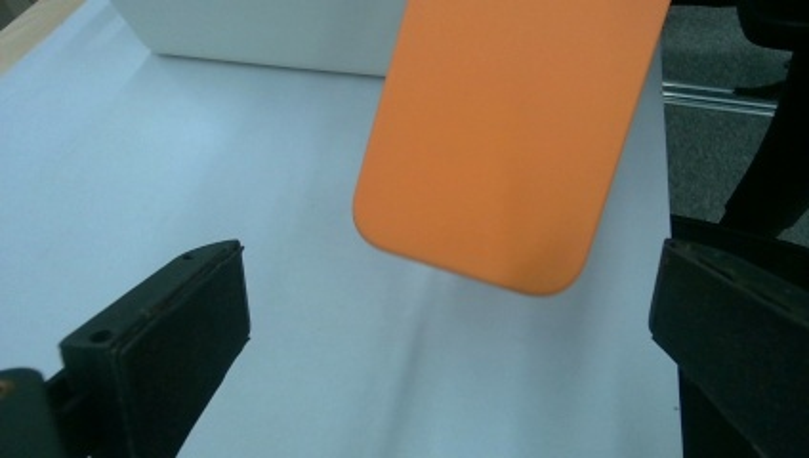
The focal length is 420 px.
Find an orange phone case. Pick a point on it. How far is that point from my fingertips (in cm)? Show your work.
Where the fingertips would meet: pixel (440, 256), depth ~ 11.4 cm
Orange phone case: pixel (518, 71), depth ~ 12.3 cm
Ahead = object depth - fingertip depth = 12.3 - 11.4 = 0.9 cm
Right of the fingertips ~ 2.4 cm
Down from the fingertips ~ -5.4 cm
Total distance = sqrt(ahead**2 + right**2 + down**2) = sqrt(0.9**2 + 2.4**2 + (-5.4)**2) = 6.0 cm
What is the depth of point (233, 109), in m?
0.294
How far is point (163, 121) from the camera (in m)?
0.294
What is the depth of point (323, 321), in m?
0.209
